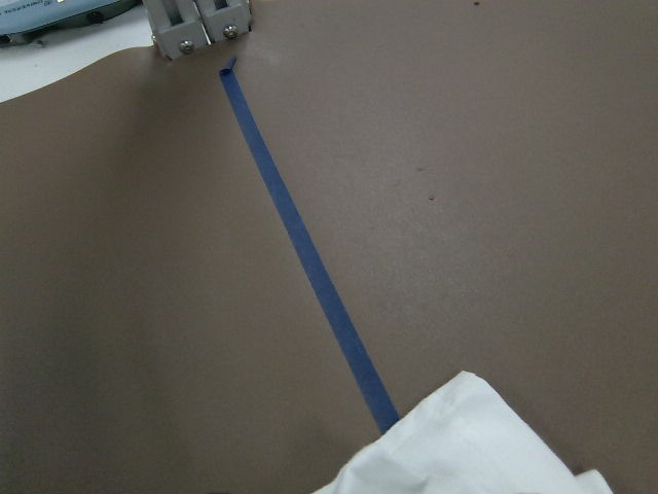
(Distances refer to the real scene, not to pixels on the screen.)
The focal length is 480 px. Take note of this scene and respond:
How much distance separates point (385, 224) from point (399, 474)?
0.122 metres

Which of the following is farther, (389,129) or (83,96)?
(83,96)

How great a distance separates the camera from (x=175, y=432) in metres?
0.210

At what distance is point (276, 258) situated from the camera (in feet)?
0.822

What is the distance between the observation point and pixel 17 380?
232mm

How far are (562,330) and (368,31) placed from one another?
0.794 feet

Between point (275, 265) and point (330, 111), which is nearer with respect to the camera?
point (275, 265)

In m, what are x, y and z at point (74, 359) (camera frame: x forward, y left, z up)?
(0.234, 0.126, -0.056)

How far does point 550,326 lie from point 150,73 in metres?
0.305

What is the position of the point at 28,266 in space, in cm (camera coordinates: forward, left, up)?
(26.7, 17.0, -1.2)

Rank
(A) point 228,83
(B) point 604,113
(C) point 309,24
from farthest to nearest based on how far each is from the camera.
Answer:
(C) point 309,24
(A) point 228,83
(B) point 604,113

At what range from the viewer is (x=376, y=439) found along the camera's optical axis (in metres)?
0.198

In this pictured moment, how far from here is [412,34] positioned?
13.11 inches

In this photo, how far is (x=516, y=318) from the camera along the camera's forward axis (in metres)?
0.220

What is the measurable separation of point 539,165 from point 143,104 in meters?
0.257

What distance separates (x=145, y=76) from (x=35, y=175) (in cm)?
10.1

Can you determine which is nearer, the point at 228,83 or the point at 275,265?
the point at 275,265

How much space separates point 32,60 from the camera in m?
0.547

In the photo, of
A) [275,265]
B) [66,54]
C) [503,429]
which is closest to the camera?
[503,429]

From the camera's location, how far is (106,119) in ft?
1.058

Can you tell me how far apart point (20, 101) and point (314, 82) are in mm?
215

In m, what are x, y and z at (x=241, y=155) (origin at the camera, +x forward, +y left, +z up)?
(0.292, 0.055, 0.055)

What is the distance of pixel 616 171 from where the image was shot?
25.5cm
